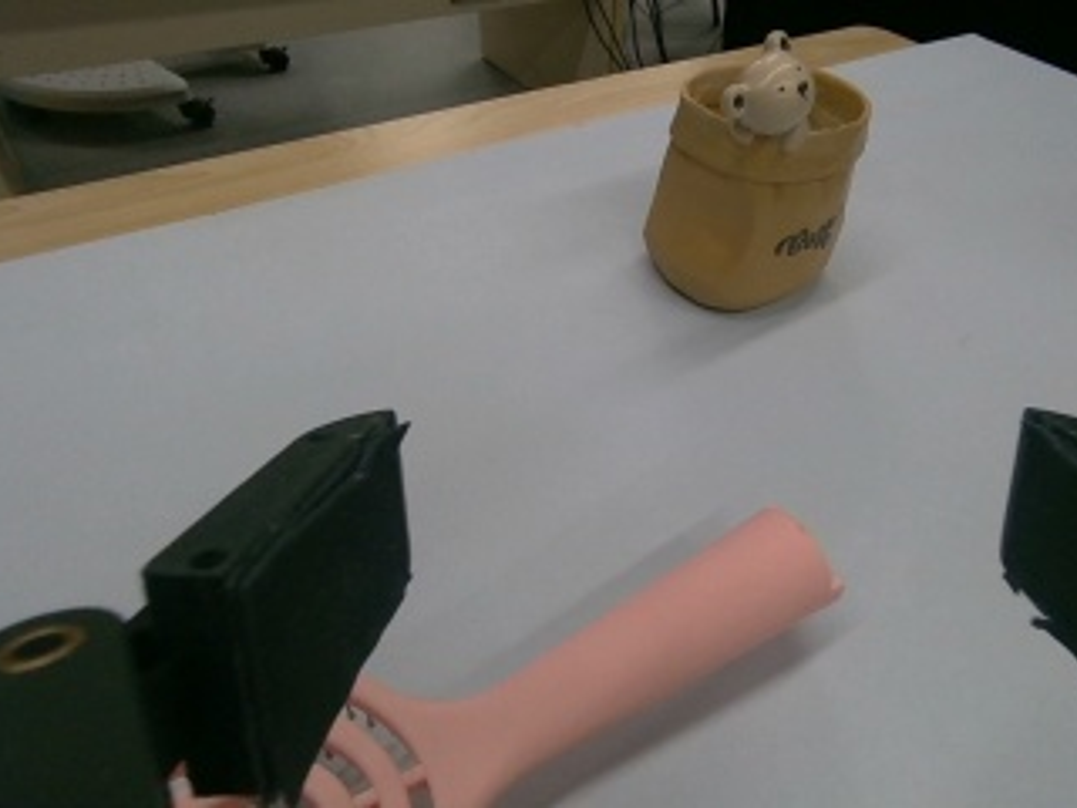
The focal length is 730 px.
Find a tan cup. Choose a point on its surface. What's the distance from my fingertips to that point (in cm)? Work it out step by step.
Where the fingertips would meet: pixel (692, 452), depth: about 11.4 cm
Tan cup: pixel (752, 200), depth: about 27.3 cm
Forward = object depth - fingertip depth = 27.3 - 11.4 = 15.9 cm
Right of the fingertips: about 3.6 cm
Down from the fingertips: about -8.4 cm
Straight-line distance = sqrt(forward^2 + right^2 + down^2) = sqrt(15.9^2 + 3.6^2 + (-8.4)^2) = 18.3 cm
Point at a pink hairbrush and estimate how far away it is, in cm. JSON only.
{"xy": [432, 752], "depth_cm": 15.0}
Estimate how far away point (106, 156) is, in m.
1.50
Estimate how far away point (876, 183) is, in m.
0.41
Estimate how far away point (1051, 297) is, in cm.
33.8
